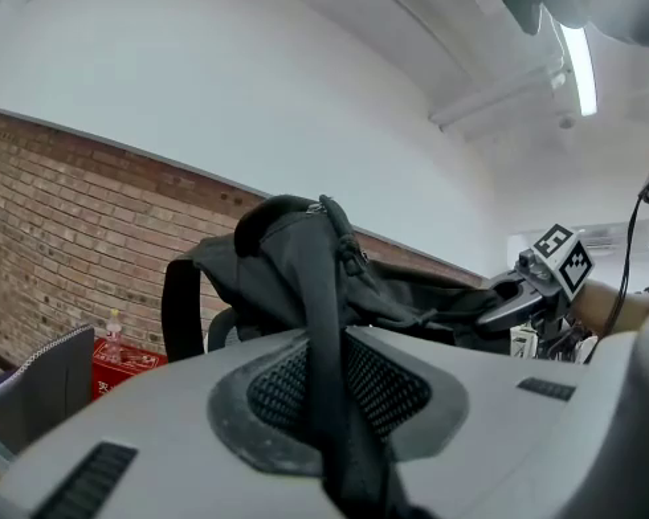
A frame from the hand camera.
The surface at (158, 207) vs the surface at (315, 88): is the first one nearer the camera?
Answer: Yes.
The surface at (474, 257) vs the surface at (343, 129): is the first one nearer the camera?
Answer: No.
The surface at (301, 76) vs the surface at (420, 244): is the first one nearer the camera?
Answer: Yes.
I want to know how far the surface at (158, 207) is from the surface at (163, 125). Measure in m.
Answer: ~0.372 m.
Estimate the distance between the camera and the surface at (163, 125). Measure in m.
Answer: ~0.613 m.
